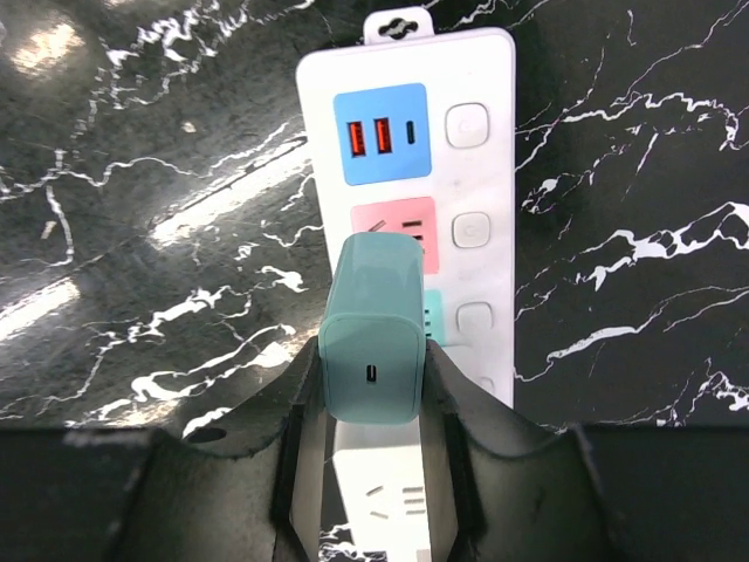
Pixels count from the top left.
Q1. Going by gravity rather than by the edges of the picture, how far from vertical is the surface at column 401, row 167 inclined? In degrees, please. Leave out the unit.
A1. 88

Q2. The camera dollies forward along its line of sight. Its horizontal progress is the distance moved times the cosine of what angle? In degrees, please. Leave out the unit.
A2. 64

